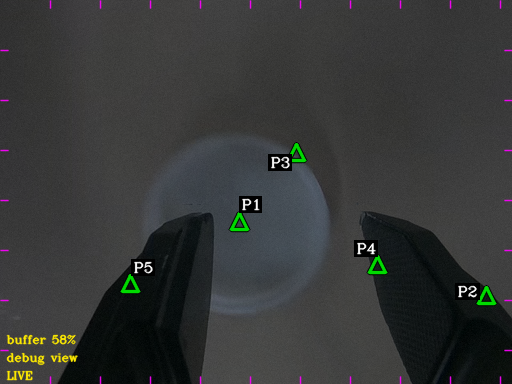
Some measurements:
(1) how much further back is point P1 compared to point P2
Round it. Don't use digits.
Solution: six centimetres
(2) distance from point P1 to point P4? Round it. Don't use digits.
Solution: six centimetres
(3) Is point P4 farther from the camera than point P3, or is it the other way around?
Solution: point P3
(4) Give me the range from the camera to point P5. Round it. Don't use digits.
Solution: six centimetres
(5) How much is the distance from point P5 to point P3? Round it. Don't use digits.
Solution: eight centimetres
